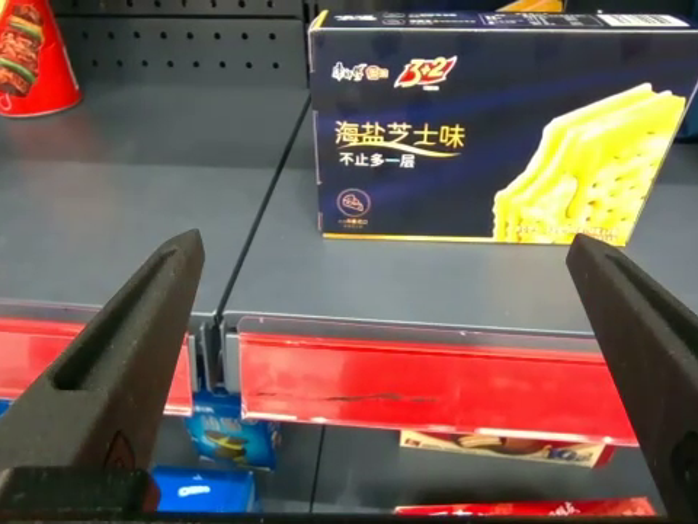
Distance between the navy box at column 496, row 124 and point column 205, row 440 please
49.0 cm
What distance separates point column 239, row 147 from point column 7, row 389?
20.6 cm
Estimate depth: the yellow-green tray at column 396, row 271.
I can't find the yellow-green tray in this picture.
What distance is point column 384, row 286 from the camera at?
23.3 cm
